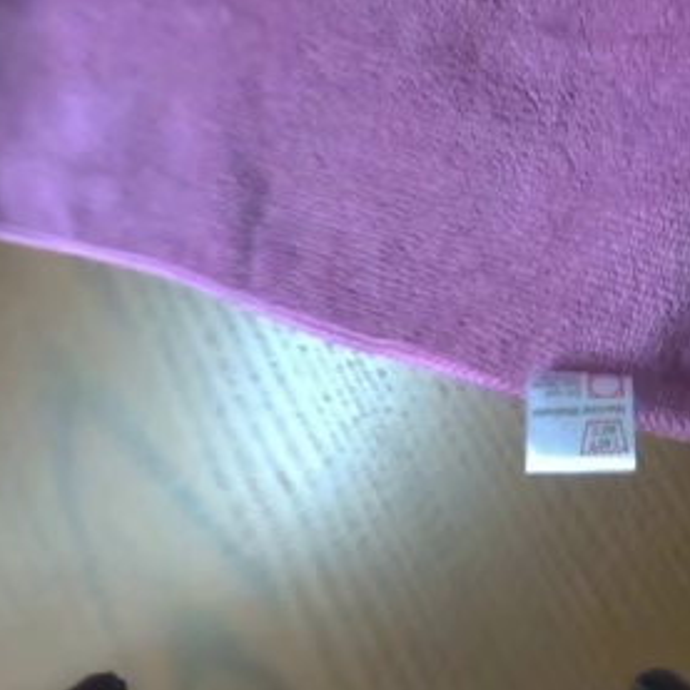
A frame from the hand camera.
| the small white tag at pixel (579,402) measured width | 2.0 centimeters |
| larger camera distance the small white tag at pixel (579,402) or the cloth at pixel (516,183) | the cloth |
